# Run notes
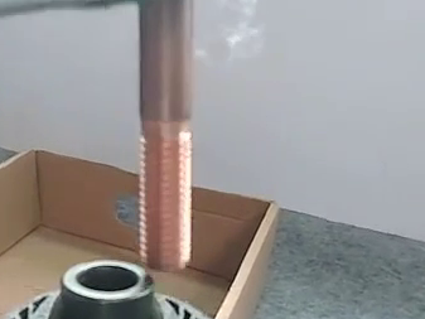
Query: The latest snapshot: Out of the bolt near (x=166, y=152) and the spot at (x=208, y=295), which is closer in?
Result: the bolt near (x=166, y=152)
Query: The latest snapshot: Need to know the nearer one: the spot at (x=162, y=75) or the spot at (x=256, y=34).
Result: the spot at (x=162, y=75)
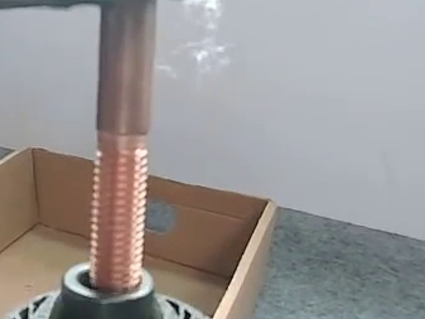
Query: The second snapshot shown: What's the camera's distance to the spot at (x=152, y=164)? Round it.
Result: about 51 cm
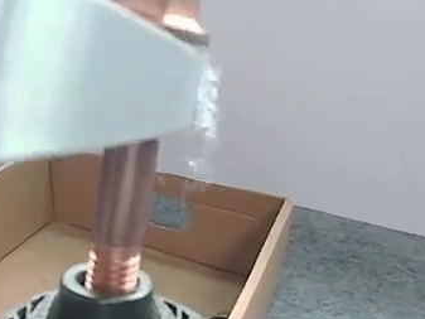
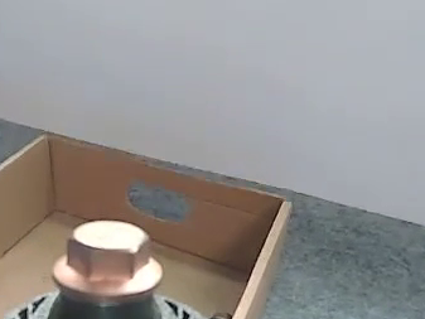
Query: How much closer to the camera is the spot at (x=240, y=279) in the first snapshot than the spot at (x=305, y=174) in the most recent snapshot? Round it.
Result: 20 cm
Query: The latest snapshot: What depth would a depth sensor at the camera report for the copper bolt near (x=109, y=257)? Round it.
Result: about 11 cm
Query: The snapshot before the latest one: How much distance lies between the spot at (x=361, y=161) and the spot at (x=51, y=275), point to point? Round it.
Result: about 25 cm
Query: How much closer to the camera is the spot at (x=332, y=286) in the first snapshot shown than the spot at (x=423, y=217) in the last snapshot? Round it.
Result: 7 cm
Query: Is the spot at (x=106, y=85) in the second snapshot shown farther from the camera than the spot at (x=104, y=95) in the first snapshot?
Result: nope
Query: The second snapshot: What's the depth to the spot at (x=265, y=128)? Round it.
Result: about 47 cm
